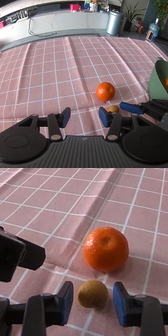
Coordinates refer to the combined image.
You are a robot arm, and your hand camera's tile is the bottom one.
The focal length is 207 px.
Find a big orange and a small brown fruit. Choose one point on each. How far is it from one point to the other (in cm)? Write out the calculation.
Big orange: at (105, 249), depth ≈ 18.1 cm
Small brown fruit: at (93, 294), depth ≈ 16.1 cm
Difference in the image plane ≈ 3.7 cm
Depth difference = 18.1 − 16.1 = 2.0 cm
Straight-line distance = √(difference in the image plane² + depth difference²) = √(3.7² + 2.0²) = 4.2 cm
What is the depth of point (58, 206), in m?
0.281
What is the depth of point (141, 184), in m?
0.323
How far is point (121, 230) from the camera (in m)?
0.245
